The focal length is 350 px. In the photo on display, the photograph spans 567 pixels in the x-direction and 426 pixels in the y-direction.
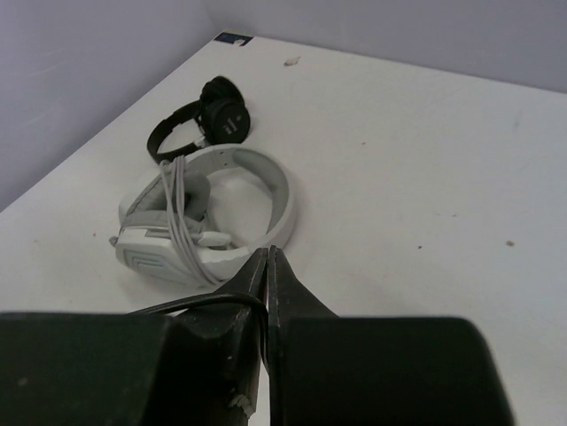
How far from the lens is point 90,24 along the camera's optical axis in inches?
24.93

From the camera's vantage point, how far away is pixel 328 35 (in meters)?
0.59

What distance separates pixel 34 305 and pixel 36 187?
280 millimetres

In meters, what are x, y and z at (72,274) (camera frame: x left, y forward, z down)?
(0.295, 0.479, 0.078)

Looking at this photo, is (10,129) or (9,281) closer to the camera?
(9,281)

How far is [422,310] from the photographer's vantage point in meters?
0.31

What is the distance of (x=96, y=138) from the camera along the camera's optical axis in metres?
0.68

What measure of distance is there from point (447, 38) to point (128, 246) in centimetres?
46.4

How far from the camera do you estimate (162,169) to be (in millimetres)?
388

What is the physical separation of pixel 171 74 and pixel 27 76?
10.13 inches

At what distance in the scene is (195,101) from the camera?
596 mm

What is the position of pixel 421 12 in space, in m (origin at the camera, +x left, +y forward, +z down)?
(-0.180, 0.449, -0.268)

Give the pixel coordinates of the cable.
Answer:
(198,304)

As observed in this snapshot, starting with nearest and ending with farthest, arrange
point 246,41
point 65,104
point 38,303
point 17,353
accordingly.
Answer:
point 17,353
point 38,303
point 65,104
point 246,41

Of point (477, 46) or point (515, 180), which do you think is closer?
point (515, 180)

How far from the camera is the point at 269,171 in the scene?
0.41 metres

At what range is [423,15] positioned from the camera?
0.45m

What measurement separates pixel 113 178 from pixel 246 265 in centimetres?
54.1
